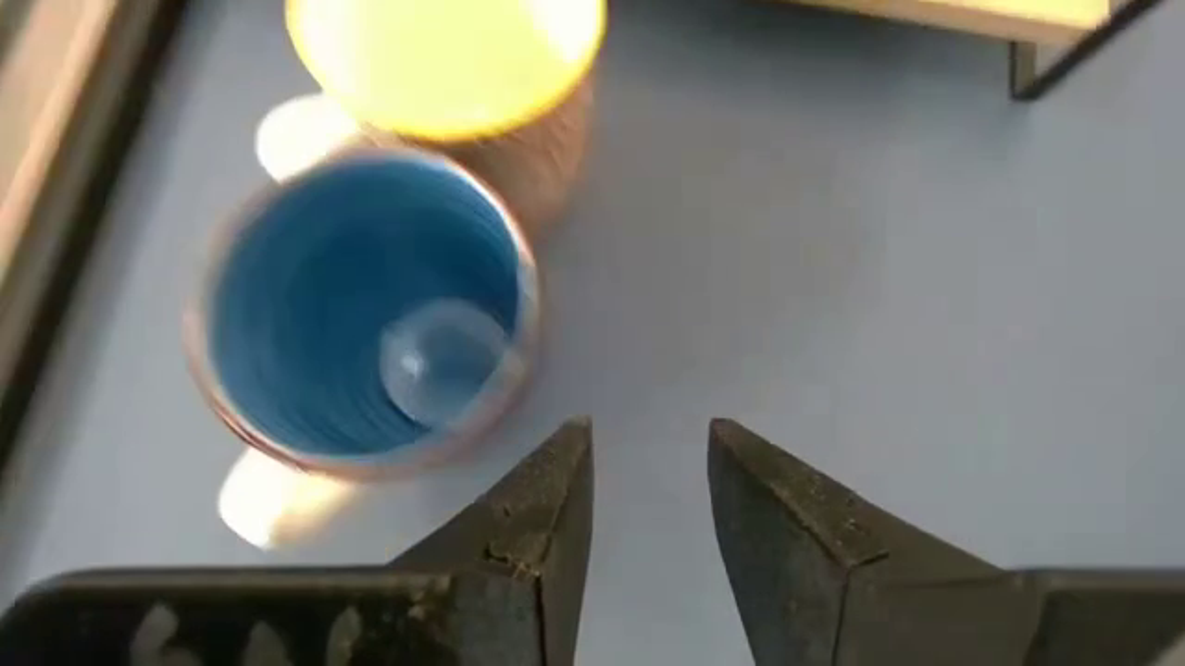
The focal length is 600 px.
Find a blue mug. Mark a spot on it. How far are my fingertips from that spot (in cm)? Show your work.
Where the fingertips would meet: at (653, 443), depth ≈ 11.0 cm
Blue mug: at (380, 243), depth ≈ 18.3 cm
Forward = object depth − fingertip depth = 18.3 − 11.0 = 7.3 cm
Right of the fingertips ≈ -7.7 cm
Down from the fingertips ≈ -4.8 cm
Total distance = √(forward² + right² + down²) = √(7.3² + (-7.7)² + (-4.8)²) = 11.6 cm
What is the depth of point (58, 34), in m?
0.265
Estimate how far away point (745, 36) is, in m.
0.283
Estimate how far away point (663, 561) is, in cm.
23.0
